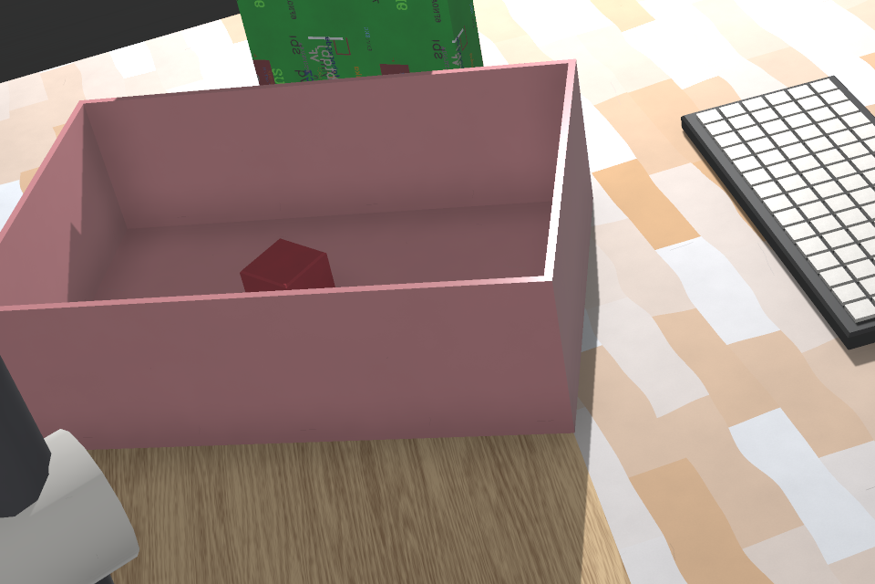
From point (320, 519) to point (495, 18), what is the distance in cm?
64.0

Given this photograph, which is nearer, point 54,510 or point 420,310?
point 54,510

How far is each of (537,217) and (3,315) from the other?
401 mm

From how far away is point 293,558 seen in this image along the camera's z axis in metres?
0.896

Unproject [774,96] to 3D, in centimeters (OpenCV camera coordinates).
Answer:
(26.5, -15.4, 118.7)

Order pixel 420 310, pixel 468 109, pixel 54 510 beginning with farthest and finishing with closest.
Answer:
pixel 468 109 > pixel 420 310 > pixel 54 510

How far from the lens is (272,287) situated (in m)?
1.047

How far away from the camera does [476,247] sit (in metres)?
1.114

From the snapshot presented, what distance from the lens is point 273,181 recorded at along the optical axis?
1167mm

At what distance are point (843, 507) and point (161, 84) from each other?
805 mm

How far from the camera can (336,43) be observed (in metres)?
1.253

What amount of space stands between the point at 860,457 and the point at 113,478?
18.49 inches

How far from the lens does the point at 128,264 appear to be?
117.3cm

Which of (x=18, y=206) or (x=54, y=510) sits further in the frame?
(x=18, y=206)

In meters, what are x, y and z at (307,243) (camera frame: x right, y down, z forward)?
(-0.100, -0.037, 1.155)

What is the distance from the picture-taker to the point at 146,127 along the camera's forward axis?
1.151 m

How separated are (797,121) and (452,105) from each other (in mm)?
269

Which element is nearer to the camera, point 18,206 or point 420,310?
point 420,310

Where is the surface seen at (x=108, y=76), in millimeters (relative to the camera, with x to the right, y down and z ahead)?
(-316, -207, 1445)

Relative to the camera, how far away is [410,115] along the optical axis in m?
1.115

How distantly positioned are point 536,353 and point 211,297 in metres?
0.199

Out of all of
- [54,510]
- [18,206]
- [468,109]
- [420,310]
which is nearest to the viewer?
[54,510]

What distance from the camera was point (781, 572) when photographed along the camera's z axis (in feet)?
2.717
